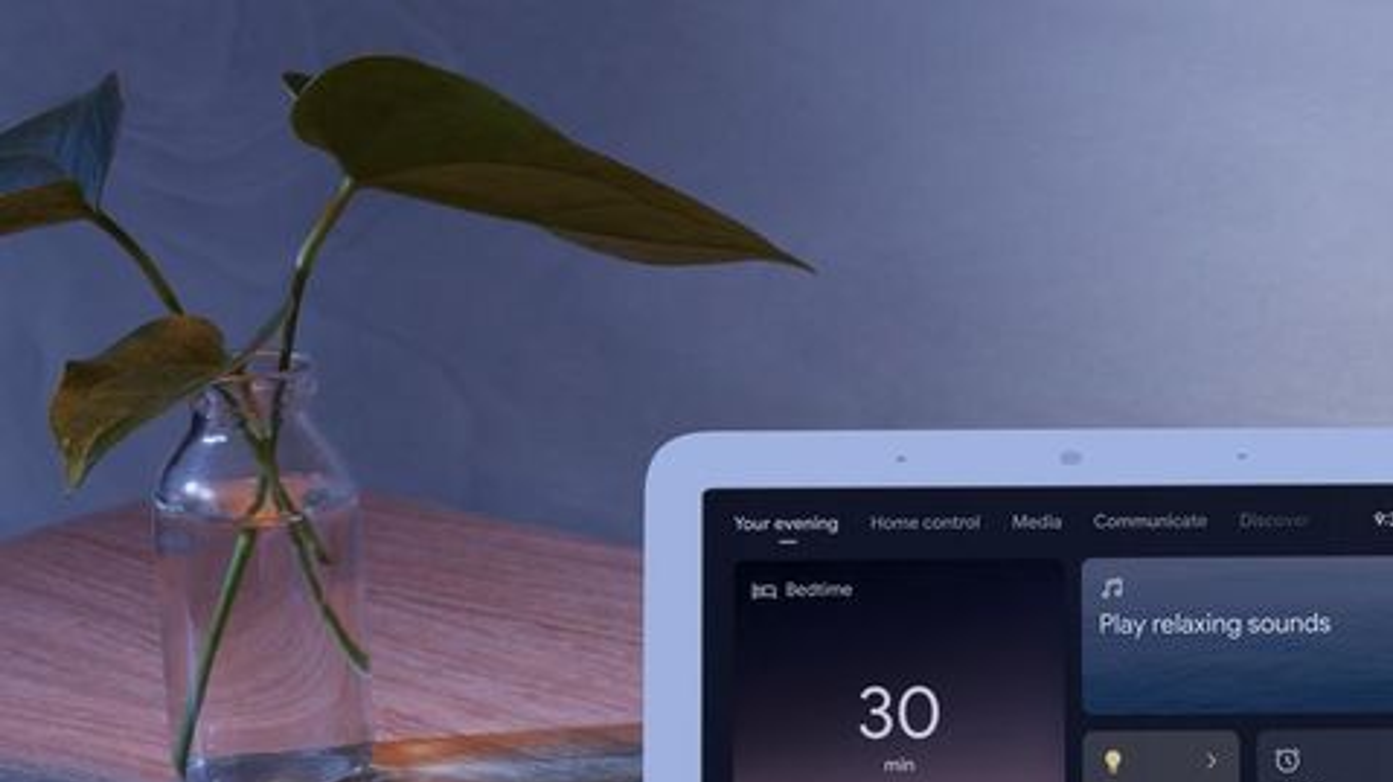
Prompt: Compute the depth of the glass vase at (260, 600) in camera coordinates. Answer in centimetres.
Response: ~104.4 cm

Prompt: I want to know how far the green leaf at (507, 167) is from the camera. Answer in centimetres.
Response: ~100.4 cm

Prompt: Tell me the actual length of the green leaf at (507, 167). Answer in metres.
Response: ~0.122 m

